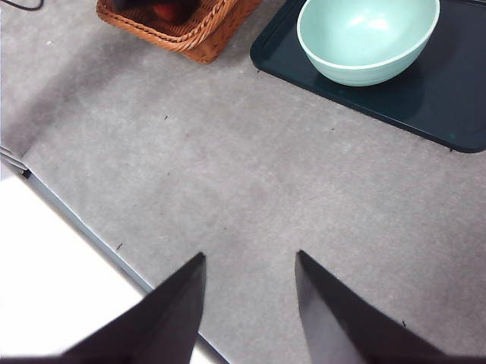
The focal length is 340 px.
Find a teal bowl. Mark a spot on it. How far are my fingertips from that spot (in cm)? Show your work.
Where the fingertips would meet: at (251, 263), depth ≈ 12.3 cm
Teal bowl: at (360, 42), depth ≈ 36.4 cm
Ahead = object depth − fingertip depth = 36.4 − 12.3 = 24.1 cm
Right of the fingertips ≈ 11.7 cm
Down from the fingertips ≈ -17.7 cm
Total distance = √(ahead² + right² + down²) = √(24.1² + 11.7² + (-17.7)²) = 32.1 cm
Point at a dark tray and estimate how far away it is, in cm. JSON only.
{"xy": [436, 100], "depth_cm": 31.4}
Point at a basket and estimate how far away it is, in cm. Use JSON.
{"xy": [201, 38], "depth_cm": 36.0}
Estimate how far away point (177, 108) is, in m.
0.412
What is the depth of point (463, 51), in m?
0.326
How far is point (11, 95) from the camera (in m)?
0.529
